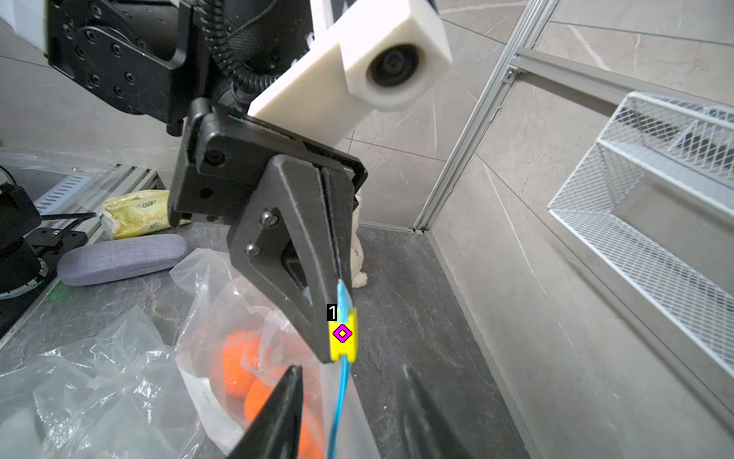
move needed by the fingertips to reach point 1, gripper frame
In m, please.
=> Left 0.005m, up 0.020m, forward 0.001m
